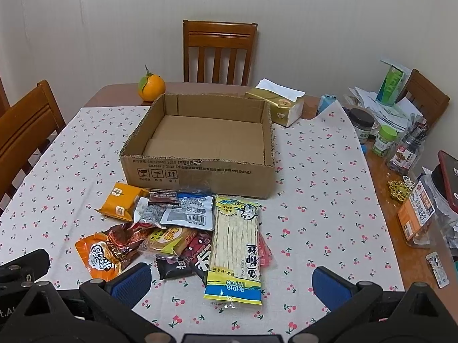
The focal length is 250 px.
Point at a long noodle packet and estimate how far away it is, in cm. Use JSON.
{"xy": [234, 262], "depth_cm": 31.4}
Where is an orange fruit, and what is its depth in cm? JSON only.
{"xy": [152, 86], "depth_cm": 60.5}
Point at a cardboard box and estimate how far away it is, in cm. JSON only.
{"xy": [212, 142], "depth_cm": 51.5}
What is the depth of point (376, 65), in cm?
113.3
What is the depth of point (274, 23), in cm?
104.6
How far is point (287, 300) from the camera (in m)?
0.327
